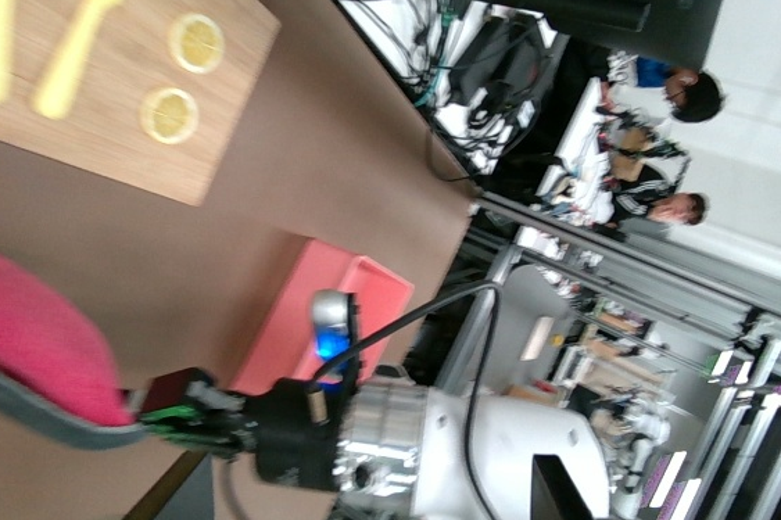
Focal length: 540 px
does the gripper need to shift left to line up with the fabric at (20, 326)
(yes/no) Yes.
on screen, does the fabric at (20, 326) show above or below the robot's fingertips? Above.
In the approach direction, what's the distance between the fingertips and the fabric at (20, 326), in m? Approximately 0.255 m.
